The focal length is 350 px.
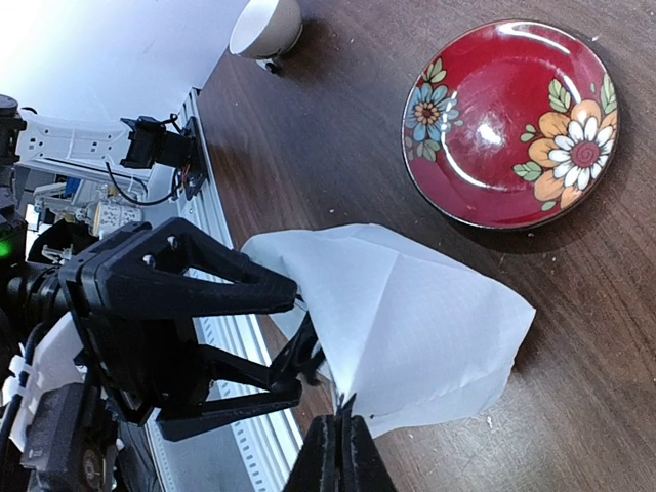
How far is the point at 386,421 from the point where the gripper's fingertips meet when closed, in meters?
0.031

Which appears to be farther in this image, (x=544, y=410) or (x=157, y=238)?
(x=544, y=410)

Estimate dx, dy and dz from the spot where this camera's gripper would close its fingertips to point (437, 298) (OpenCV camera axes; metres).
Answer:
(0.037, -0.034, 0.032)

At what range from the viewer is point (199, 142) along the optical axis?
0.588 meters

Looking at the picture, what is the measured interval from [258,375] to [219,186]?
385mm

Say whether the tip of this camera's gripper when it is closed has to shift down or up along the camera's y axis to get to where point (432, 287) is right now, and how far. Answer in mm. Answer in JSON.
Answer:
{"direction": "up", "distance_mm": 38}

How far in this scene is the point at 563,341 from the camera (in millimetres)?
170

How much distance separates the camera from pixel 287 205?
375 millimetres

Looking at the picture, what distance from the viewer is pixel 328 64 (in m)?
0.363

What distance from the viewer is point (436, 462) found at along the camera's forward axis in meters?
0.211

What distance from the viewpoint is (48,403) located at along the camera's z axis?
3.41 inches

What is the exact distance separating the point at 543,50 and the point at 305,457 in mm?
262

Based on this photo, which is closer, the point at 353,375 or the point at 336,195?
the point at 353,375

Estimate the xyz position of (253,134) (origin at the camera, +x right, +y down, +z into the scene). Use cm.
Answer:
(-10.9, -14.9, 45.5)

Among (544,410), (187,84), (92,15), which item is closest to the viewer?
(544,410)

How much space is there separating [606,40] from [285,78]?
0.373 m

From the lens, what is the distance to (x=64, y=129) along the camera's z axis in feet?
1.265

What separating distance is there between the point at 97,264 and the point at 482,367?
164 millimetres

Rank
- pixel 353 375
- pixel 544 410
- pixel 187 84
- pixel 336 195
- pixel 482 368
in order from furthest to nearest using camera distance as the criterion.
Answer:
1. pixel 187 84
2. pixel 336 195
3. pixel 544 410
4. pixel 482 368
5. pixel 353 375

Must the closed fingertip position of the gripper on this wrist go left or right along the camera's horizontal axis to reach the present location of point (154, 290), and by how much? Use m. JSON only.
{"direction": "left", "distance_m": 0.069}

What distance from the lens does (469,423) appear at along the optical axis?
202 millimetres

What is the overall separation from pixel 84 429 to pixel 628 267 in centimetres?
27.3

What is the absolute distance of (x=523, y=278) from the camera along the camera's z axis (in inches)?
7.68

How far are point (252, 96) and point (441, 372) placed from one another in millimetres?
474

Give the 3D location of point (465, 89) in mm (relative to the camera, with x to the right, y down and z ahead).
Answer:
(99, -115, 231)

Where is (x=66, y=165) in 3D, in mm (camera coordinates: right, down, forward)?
(-662, -193, 672)
